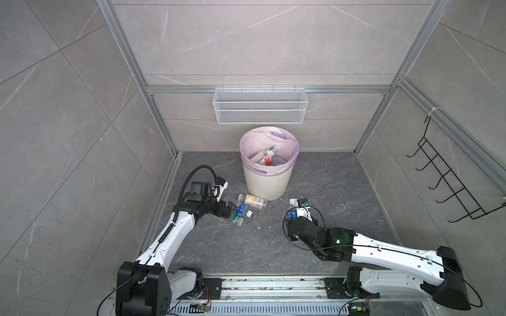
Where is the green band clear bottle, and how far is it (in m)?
(239, 221), 0.885 m
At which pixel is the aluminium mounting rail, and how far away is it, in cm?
(301, 287), 76.5 cm
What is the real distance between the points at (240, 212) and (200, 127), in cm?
56.1
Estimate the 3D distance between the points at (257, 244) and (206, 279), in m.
0.250
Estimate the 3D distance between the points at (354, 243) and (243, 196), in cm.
56.9
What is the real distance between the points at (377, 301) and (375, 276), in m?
0.233
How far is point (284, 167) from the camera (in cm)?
78.9
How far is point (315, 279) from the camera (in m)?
0.785
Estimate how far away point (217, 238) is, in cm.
88.3
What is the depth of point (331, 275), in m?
0.795
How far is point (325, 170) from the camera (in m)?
1.140
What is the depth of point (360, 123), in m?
1.111
